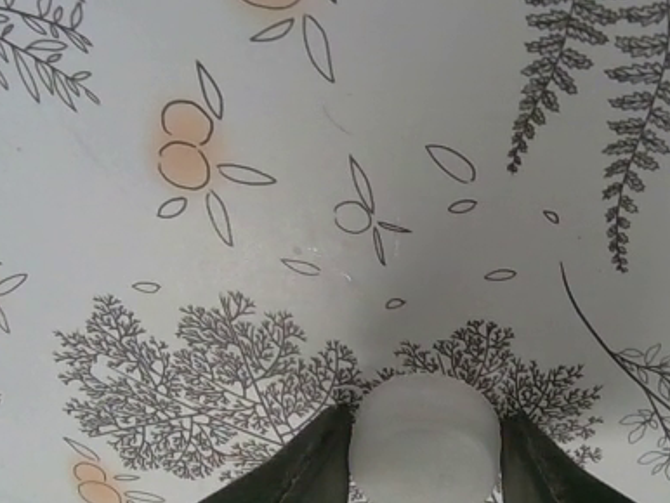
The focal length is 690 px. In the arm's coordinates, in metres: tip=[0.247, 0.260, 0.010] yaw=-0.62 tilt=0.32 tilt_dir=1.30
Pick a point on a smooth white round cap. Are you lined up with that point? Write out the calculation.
Smooth white round cap: pixel (426, 439)
Going straight down, the gripper lands at: (424, 424)
Gap right in the image ~ 0.003 m
Gap up in the image ~ 0.005 m (measured parallel to the ground, though from here the point appears below the landing spot)
Image right, in the arm's axes = (cos(yaw), sin(yaw)) = (cos(-0.62), sin(-0.62)) = (0.814, -0.581)
Image up, in the arm's axes = (-sin(yaw), cos(yaw)) = (0.581, 0.814)
Move = gap right * image right + gap up * image up = 0.003 * (0.814, -0.581) + 0.005 * (0.581, 0.814) = (0.005, 0.002) m
New position = tip + move = (0.247, 0.260) + (0.005, 0.002) = (0.252, 0.262) m
Distance to move = sqrt(0.005**2 + 0.002**2) = 0.005 m
Lined up (within 0.02 m)? 0.005 < 0.02, so yes
